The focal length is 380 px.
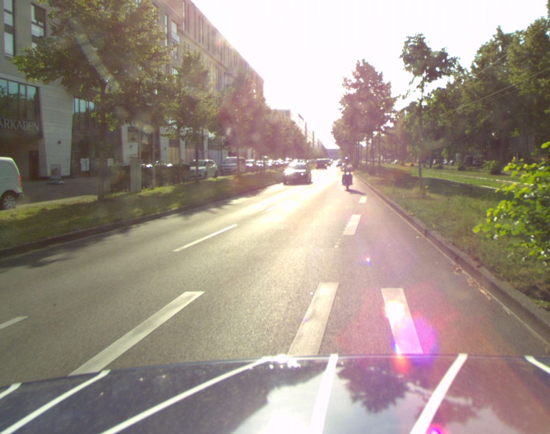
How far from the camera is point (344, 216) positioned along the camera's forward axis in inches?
452

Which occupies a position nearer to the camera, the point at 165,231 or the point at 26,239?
the point at 26,239

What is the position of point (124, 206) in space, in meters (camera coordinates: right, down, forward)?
(-5.23, -0.46, 14.91)

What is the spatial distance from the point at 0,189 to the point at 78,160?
23.4 m

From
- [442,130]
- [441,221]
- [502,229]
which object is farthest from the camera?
[442,130]

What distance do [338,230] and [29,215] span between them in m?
9.07

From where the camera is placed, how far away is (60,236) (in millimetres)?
9585

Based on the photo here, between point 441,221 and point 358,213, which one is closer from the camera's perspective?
point 441,221

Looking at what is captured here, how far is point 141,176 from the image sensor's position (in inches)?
836

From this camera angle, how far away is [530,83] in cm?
1989

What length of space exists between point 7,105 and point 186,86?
13.0 m

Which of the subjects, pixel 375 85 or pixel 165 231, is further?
pixel 375 85

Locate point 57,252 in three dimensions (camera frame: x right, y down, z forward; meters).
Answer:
(-4.33, 0.66, 8.87)

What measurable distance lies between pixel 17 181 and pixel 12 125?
57.4ft

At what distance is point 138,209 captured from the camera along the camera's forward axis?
14520mm

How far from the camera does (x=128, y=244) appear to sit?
9.29 meters

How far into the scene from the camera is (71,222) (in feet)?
38.3

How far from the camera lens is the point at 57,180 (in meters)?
31.7

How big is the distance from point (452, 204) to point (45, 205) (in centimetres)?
1534

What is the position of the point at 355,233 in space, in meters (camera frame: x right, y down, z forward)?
(1.95, 0.38, 8.76)

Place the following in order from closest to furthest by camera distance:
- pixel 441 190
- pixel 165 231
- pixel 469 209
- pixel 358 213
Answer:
pixel 469 209, pixel 165 231, pixel 358 213, pixel 441 190

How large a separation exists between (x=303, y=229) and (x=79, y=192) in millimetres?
16562

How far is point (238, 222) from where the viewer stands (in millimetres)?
11357
